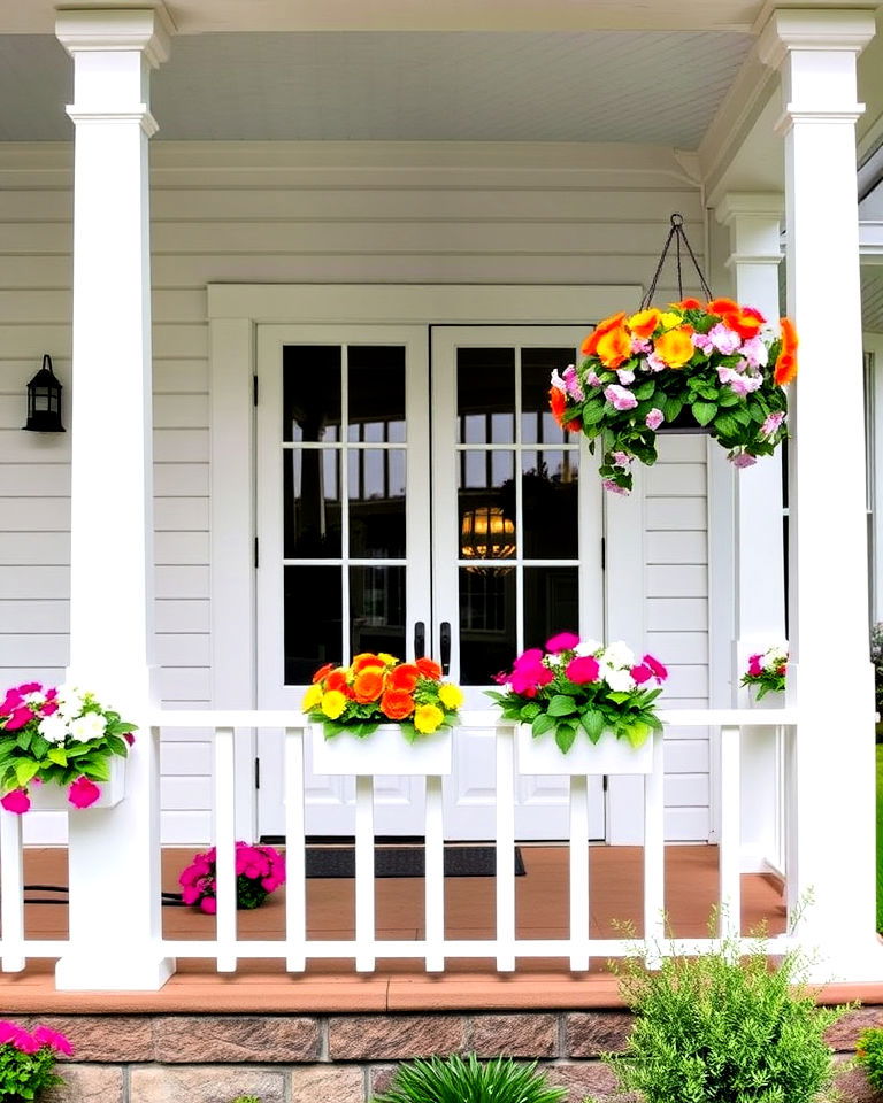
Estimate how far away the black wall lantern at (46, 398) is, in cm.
415.2
